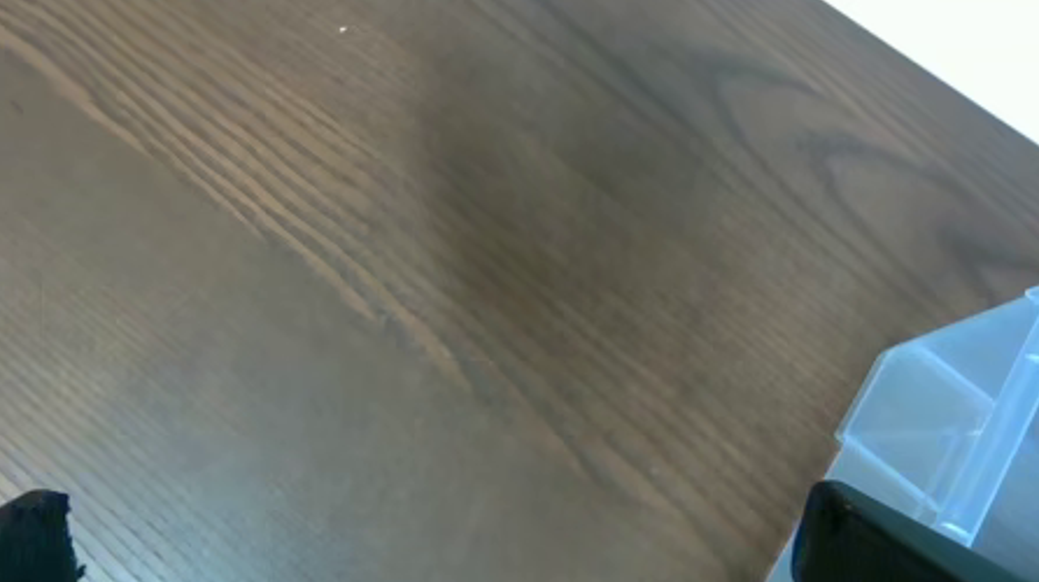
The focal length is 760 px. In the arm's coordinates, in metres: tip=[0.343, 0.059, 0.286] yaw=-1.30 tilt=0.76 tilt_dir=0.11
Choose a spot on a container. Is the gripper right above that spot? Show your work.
Container: at (1002, 422)
Spot straight below the gripper: (326, 497)
Gap right in the image ~ 0.248 m
Gap up in the image ~ 0.030 m
Image right, in the arm's axes = (cos(yaw), sin(yaw)) = (cos(-1.30), sin(-1.30)) = (0.267, -0.964)
Image up, in the arm's axes = (-sin(yaw), cos(yaw)) = (0.964, 0.267)
Move = gap right * image right + gap up * image up = 0.248 * (0.267, -0.964) + 0.030 * (0.964, 0.267) = (0.095, -0.231) m
Goal = tip + move = (0.343, 0.059) + (0.095, -0.231) = (0.438, -0.172) m
Length of the move = sqrt(0.095**2 + (-0.231)**2) = 0.250 m
Lined up (within 0.02 m)? 0.250 >= 0.02, so no
